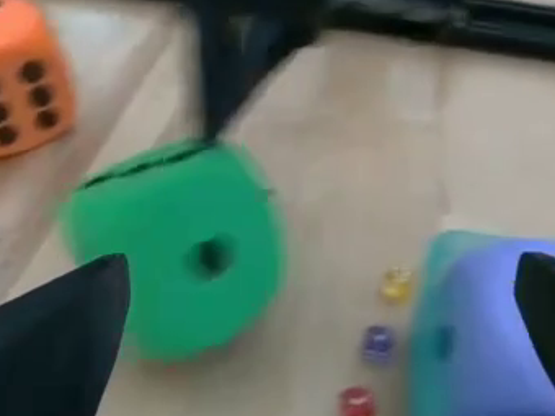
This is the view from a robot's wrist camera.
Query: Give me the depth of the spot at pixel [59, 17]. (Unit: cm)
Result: 47.2 centimeters
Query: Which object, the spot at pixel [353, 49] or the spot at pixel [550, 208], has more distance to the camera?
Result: The spot at pixel [353, 49]
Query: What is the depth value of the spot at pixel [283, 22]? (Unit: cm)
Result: 21.3 centimeters
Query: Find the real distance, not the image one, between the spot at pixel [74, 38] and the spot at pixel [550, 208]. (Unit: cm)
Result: 39.7 centimeters
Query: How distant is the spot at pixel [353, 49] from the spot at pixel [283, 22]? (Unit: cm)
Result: 26.8 centimeters
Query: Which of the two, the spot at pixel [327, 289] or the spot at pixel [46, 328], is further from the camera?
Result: The spot at pixel [327, 289]
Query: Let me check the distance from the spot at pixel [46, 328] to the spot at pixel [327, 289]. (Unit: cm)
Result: 23.5 centimeters
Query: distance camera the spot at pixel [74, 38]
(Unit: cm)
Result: 44.9 centimeters
